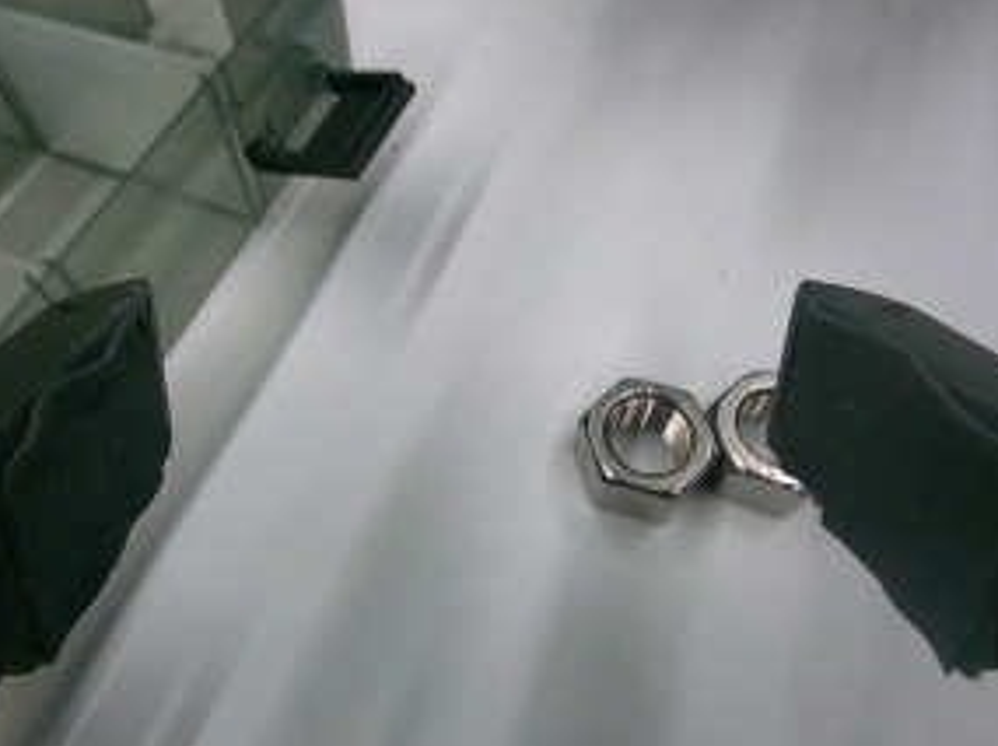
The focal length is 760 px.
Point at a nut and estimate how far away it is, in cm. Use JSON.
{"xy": [646, 436], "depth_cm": 13.9}
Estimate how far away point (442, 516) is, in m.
0.136
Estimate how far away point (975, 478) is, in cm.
6.8
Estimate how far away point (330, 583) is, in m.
0.131
